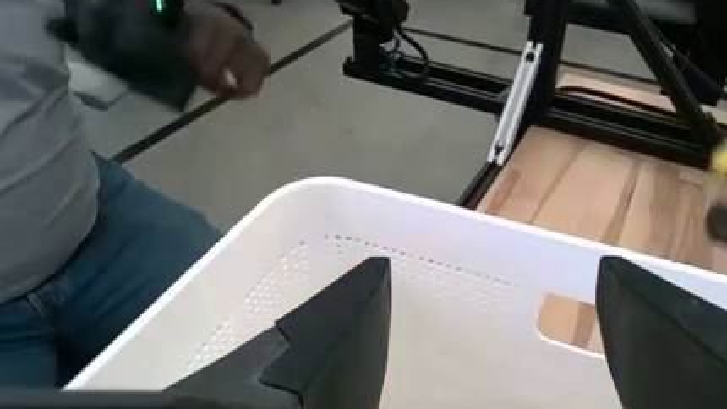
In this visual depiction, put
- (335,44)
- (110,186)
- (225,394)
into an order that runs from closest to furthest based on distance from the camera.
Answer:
(225,394) < (110,186) < (335,44)

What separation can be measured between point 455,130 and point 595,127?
1.706 metres

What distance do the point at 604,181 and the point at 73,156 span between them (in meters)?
0.628

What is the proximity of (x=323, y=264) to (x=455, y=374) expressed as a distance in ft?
0.260

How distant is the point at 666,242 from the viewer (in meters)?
0.503

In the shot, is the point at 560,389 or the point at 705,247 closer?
the point at 560,389

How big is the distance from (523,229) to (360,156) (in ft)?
6.593

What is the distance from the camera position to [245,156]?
2215 mm

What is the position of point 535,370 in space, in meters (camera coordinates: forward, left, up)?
(0.229, -0.074, -0.071)

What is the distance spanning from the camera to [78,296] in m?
0.785

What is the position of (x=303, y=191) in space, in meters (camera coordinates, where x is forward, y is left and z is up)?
(0.224, 0.023, 0.005)

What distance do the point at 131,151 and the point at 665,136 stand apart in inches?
81.42

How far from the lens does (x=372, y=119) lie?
7.941ft

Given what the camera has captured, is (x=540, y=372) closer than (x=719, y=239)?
Yes

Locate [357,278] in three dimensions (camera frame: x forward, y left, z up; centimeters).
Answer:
(9.5, 0.1, -1.2)

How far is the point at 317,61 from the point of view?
290.4 cm

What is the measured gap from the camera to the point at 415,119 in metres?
2.412

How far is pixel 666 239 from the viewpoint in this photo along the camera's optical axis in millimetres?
507

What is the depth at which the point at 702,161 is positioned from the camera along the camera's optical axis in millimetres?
590

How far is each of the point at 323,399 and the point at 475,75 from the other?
0.728 m

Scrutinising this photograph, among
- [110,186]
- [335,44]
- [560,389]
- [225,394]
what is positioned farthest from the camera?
[335,44]

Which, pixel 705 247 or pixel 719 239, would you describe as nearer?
pixel 719 239

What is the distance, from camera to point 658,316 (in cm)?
7.5
